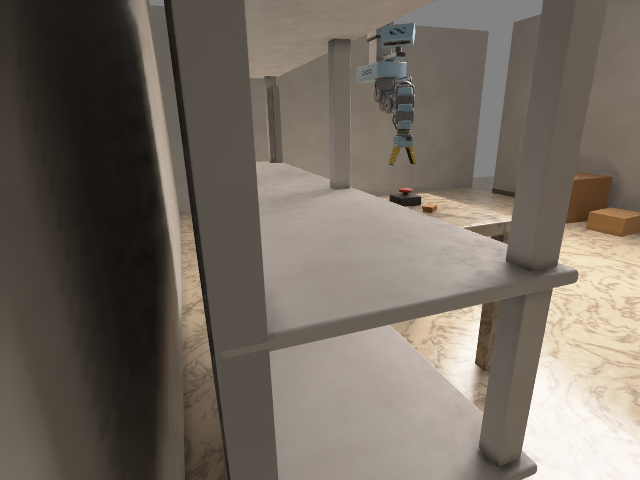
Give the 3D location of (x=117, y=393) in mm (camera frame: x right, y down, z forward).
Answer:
(-300, 228, 546)

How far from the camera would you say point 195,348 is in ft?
6.80

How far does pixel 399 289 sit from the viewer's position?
523mm

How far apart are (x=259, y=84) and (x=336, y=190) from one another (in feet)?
14.09

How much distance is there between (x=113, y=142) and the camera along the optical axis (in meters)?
0.78

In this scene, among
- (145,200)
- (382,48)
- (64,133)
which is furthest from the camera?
(382,48)

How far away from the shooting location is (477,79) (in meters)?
6.16

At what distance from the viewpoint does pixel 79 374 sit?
0.40 meters

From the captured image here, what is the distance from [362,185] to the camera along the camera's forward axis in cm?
597.4

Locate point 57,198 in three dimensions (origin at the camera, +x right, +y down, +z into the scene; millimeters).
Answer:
(-286, -45, 401)

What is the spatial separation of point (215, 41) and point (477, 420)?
2.837 feet

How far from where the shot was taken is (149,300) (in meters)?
1.01

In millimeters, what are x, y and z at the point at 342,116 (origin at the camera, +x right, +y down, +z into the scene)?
(75, -411, 1225)

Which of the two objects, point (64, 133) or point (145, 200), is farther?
point (145, 200)

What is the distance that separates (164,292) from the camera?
1.46 m

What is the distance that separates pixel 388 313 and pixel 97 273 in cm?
40.9

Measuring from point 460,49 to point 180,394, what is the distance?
6.37 m

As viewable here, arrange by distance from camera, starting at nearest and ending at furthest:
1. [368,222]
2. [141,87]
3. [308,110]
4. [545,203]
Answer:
[545,203], [368,222], [141,87], [308,110]

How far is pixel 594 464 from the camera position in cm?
133.6

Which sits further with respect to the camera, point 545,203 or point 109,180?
point 109,180

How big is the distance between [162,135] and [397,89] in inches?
82.50

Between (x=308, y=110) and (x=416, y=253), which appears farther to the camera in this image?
(x=308, y=110)

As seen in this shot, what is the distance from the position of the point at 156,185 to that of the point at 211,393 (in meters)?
1.02
